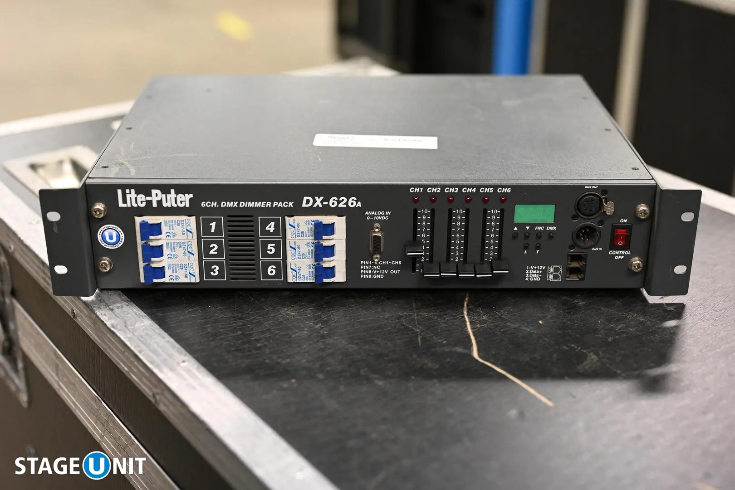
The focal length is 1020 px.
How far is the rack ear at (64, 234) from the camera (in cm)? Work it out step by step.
Edges: (61, 189), (75, 296)
True size ≈ 8.1 cm
Apparent size = sqrt((75 - 61)^2 + (296 - 189)^2) = 108 px
Depth = focal length * true size / apparent size = 1020 * 8.1 / 108 = 76.5 cm
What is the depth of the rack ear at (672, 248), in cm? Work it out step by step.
Edges: (679, 189), (664, 296)
True size ≈ 8.1 cm
Apparent size = sqrt((679 - 664)^2 + (296 - 189)^2) = 108 px
Depth = focal length * true size / apparent size = 1020 * 8.1 / 108 = 76.5 cm
